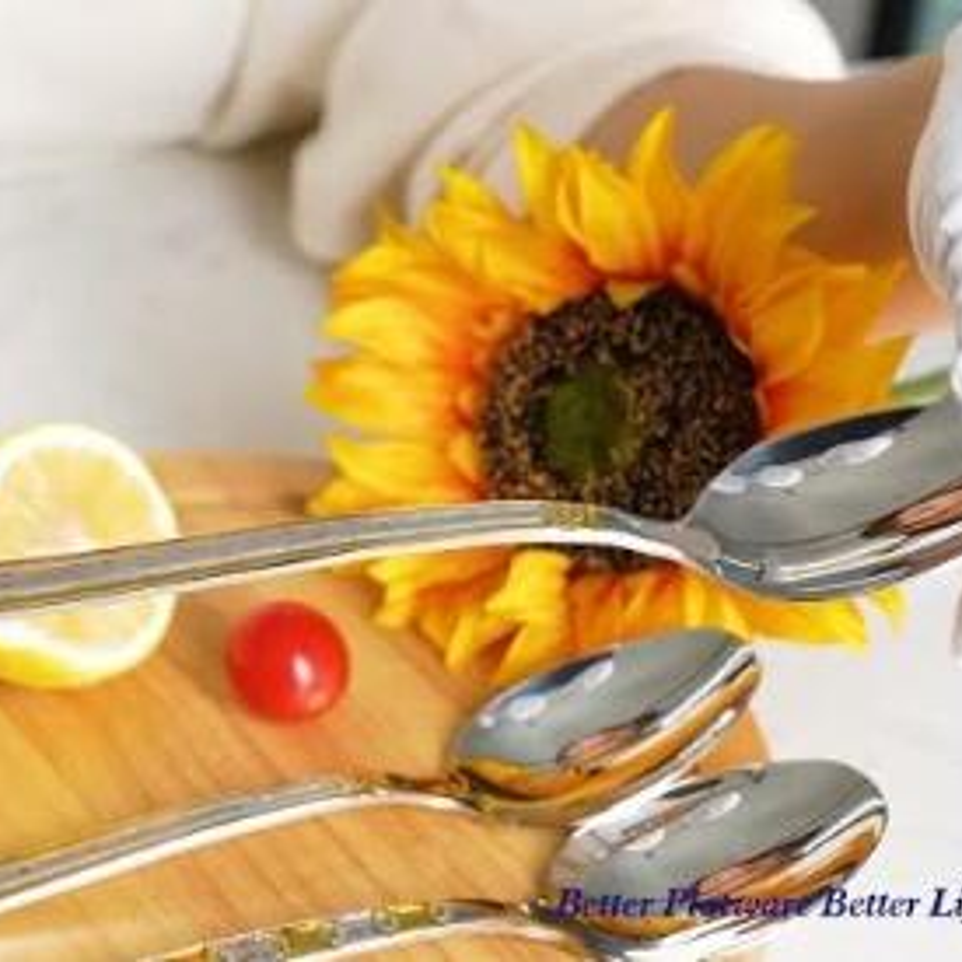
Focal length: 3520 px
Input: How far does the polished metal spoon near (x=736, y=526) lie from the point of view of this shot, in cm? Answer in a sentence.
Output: The camera sees the polished metal spoon near (x=736, y=526) at a depth of 73.6cm.
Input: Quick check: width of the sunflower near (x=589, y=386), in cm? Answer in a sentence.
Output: Measured across, the sunflower near (x=589, y=386) comes to 12.3cm.
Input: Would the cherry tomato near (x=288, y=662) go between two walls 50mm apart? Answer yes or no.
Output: yes
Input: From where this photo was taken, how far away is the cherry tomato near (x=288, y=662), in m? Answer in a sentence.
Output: From the viewpoint of this photo, the cherry tomato near (x=288, y=662) is 0.746m away.
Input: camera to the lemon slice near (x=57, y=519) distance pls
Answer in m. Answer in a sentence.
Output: Looking through the camera, the lemon slice near (x=57, y=519) is about 0.756m away.
